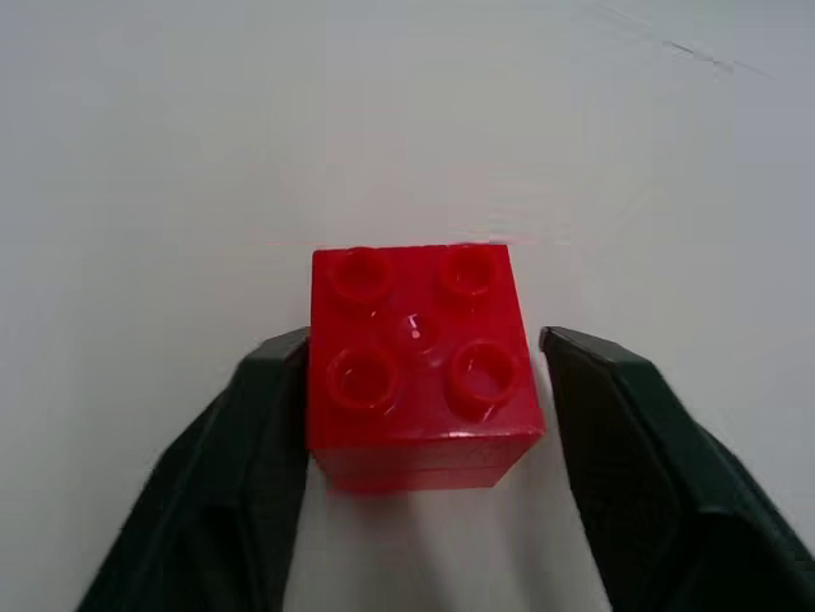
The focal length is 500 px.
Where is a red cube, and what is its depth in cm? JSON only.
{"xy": [423, 398], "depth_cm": 7.6}
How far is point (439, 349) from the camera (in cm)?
7.9
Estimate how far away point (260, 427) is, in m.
0.06
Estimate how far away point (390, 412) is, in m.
0.07
